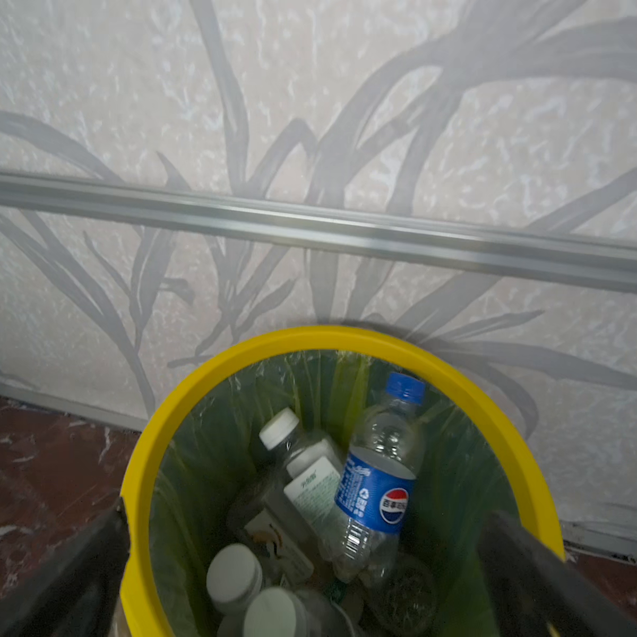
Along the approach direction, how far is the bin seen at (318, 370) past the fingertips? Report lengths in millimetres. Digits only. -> 237
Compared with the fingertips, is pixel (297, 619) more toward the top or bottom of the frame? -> bottom
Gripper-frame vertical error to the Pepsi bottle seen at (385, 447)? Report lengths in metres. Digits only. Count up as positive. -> -0.126
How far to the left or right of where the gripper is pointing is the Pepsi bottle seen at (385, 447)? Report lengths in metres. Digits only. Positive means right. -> 0.071
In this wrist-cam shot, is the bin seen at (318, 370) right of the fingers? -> yes
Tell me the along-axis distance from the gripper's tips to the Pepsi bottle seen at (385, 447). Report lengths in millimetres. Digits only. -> 151
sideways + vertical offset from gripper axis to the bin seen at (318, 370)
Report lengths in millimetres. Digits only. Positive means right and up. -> (22, -115)
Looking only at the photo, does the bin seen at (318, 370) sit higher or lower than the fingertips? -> higher
